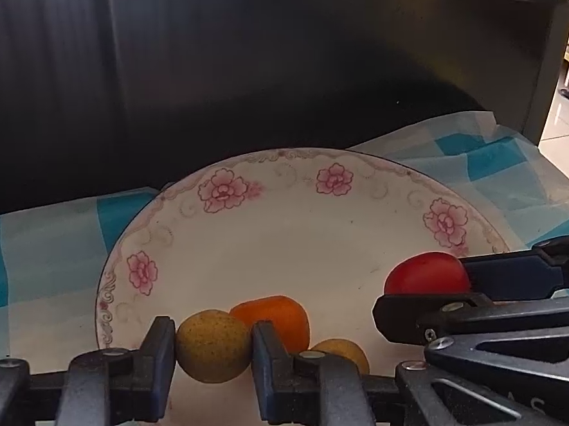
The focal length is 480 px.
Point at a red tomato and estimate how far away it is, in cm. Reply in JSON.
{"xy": [434, 272], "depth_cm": 16.7}
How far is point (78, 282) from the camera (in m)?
0.232
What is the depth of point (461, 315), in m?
0.120
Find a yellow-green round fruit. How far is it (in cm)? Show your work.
Pixel: (213, 342)
Edges: (213, 310), (213, 383)
Apparent size = 383 − 310 = 73 px
True size ≈ 2.3 cm
Depth = focal length × true size ÷ apparent size = 480 × 2.3 ÷ 73 = 15.1 cm
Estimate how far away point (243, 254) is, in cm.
23.2
